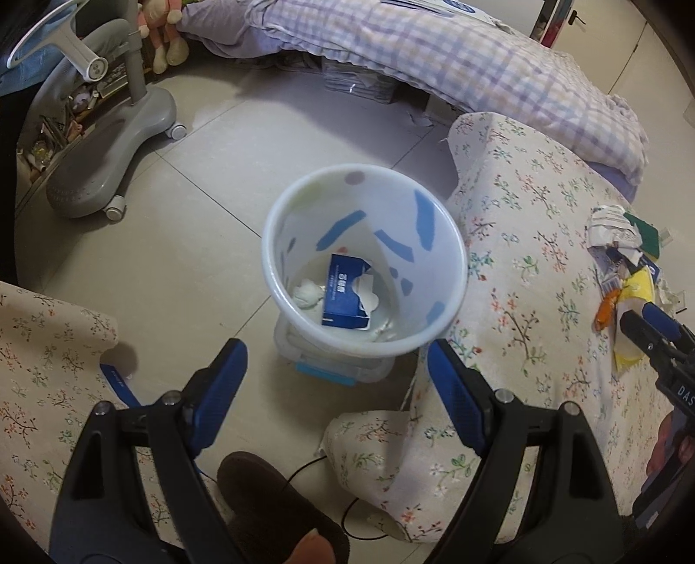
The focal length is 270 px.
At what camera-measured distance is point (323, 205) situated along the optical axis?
28.6 cm

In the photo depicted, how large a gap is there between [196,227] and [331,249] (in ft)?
1.186

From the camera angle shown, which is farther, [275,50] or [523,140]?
[275,50]

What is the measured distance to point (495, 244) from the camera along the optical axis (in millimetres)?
227

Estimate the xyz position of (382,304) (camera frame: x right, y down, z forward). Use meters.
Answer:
(0.066, 0.046, 0.390)

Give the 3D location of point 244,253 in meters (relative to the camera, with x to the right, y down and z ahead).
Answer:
(-0.194, -0.043, 0.538)

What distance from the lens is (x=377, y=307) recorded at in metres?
0.387

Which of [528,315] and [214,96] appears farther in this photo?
[214,96]

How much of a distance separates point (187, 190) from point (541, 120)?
2.736 ft

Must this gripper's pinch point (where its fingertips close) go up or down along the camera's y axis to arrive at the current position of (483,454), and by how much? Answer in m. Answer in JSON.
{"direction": "down", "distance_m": 0.018}

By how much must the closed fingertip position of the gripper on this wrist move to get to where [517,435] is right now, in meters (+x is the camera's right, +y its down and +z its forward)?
(0.051, 0.011, -0.079)

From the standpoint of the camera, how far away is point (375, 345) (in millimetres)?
190

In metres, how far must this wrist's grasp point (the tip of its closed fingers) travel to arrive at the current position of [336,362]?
0.236

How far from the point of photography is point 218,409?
7.7 cm

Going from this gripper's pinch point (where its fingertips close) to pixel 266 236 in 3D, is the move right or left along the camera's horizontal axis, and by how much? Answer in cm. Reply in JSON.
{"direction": "left", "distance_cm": 5.6}

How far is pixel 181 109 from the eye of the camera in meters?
0.735

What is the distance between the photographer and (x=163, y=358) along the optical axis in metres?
0.433

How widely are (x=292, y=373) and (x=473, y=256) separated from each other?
0.367 metres

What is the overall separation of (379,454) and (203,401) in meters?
0.213

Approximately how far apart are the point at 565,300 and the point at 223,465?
544mm

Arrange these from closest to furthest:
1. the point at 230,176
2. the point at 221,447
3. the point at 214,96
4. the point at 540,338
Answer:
the point at 540,338
the point at 221,447
the point at 230,176
the point at 214,96

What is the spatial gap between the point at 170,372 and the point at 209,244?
0.941ft

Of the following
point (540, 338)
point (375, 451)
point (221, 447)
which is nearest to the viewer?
point (540, 338)

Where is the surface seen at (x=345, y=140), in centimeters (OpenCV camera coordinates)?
(2.4, -38.4, 70.2)

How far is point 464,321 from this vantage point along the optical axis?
201 mm

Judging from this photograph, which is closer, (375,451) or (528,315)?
(528,315)

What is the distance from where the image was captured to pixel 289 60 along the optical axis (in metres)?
0.842
